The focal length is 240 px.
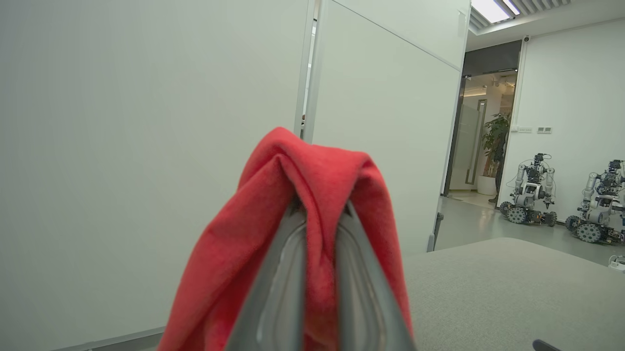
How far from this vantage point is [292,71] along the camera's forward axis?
0.837 meters

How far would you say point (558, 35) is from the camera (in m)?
3.092

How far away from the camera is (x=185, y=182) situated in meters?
0.702

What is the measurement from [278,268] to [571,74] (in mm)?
4692

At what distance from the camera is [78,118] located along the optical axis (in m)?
0.545

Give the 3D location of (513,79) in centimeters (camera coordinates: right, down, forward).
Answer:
(310.5, -137.2, 356.3)

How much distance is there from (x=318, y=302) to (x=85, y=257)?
0.817 meters

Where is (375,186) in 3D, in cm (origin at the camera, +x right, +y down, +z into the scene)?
(2.5, 0.8, 9.4)

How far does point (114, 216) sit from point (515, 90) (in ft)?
15.728

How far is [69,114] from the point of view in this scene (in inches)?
21.00

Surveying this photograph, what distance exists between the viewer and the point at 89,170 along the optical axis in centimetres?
57.3

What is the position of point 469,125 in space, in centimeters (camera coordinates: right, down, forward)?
(280.0, -75.4, 419.6)

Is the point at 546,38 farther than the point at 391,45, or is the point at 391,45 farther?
the point at 546,38

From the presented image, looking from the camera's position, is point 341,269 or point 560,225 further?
point 560,225

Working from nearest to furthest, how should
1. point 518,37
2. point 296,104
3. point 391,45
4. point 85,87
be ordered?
1. point 85,87
2. point 296,104
3. point 391,45
4. point 518,37

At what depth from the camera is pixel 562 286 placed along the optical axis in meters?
0.646

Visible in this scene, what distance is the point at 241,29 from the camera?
2.366 ft

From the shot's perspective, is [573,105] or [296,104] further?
[573,105]

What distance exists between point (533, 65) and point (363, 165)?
4.798m

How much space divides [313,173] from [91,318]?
3.000ft

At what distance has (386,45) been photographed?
1054 mm

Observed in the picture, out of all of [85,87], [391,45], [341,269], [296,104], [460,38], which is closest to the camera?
[341,269]

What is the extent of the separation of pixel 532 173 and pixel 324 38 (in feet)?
12.683
